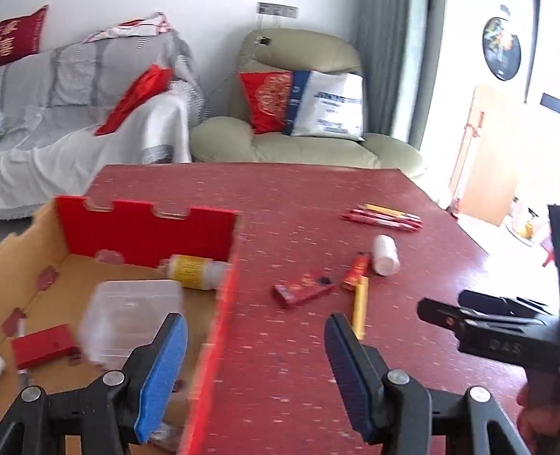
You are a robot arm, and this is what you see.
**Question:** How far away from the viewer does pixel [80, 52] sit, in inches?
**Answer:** 49.0 in

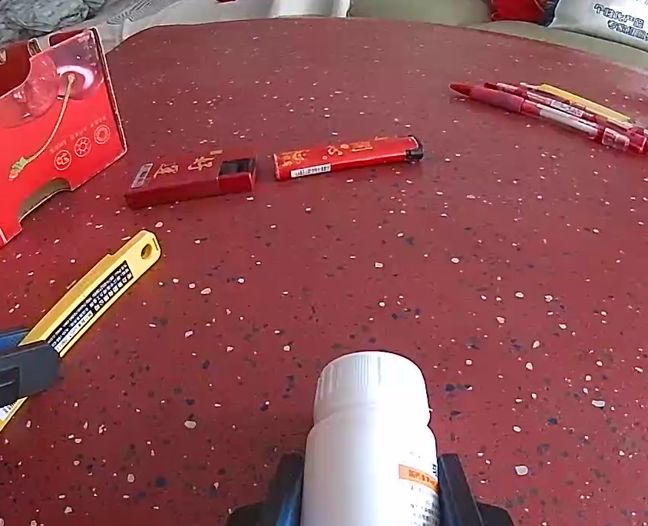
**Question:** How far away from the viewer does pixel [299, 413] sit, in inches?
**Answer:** 5.5 in

